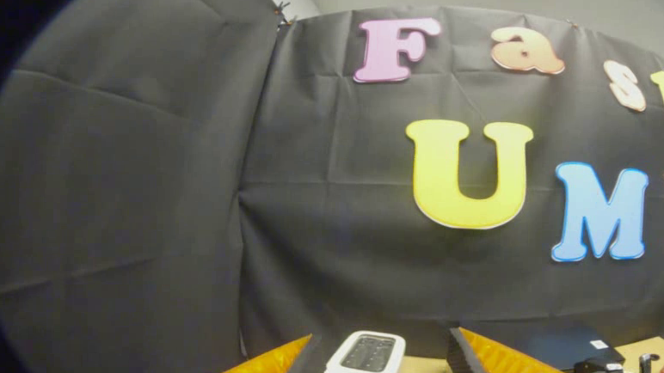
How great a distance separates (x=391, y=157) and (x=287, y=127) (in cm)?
37.0

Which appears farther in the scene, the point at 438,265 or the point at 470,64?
the point at 470,64

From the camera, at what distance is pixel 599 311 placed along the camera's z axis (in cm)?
42.4

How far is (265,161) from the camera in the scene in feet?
2.879

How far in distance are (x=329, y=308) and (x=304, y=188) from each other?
426mm

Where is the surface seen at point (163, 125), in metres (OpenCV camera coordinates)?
(-0.434, -0.183, 0.594)

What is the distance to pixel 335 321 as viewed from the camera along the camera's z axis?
761 mm

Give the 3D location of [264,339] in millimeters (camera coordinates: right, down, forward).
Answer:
(-259, 587, 797)

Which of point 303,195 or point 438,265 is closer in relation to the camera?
point 438,265

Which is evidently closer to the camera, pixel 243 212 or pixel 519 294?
pixel 519 294

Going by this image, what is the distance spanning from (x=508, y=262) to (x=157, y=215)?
2.954 ft

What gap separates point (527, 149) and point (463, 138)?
7.86 inches

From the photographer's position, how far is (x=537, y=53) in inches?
25.98

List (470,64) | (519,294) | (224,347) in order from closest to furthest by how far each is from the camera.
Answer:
1. (519,294)
2. (224,347)
3. (470,64)

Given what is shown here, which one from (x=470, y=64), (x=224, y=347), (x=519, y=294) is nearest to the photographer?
(x=519, y=294)

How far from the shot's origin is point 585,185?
1.776 ft

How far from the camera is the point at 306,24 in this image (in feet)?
3.339

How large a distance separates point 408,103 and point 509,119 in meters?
0.324

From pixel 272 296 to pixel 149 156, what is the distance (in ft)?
1.936

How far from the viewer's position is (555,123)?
24.20 inches

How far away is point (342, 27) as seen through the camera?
0.951m

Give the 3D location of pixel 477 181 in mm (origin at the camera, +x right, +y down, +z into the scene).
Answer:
(399, -22, 683)

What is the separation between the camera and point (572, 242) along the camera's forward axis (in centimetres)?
52.7
